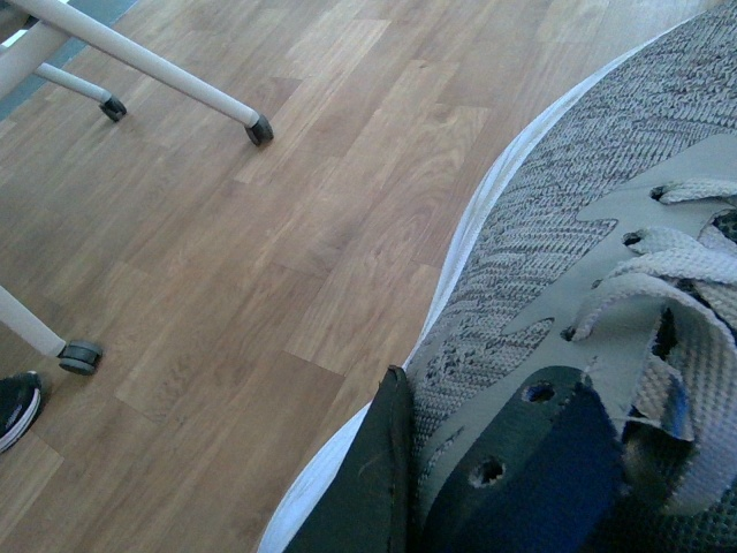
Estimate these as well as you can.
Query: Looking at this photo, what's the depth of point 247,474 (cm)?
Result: Approximately 59.0 cm.
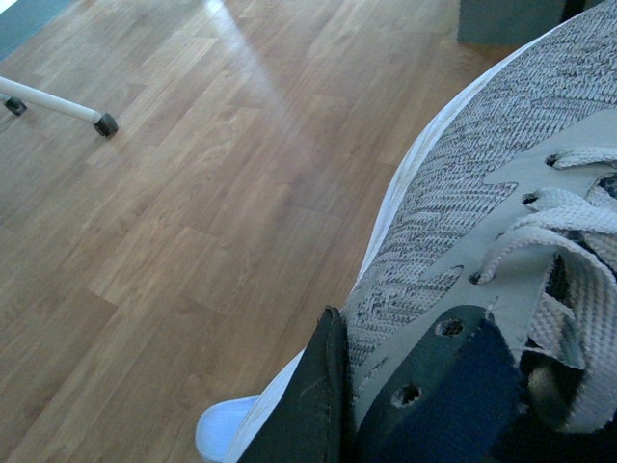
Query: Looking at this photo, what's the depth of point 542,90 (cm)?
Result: Approximately 11.4 cm.
